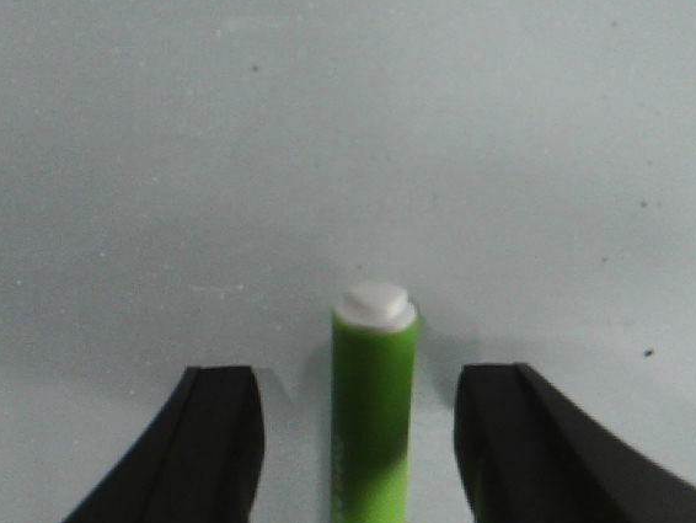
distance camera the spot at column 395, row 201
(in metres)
It's roughly 0.117 m from the lens.
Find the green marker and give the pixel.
column 373, row 412
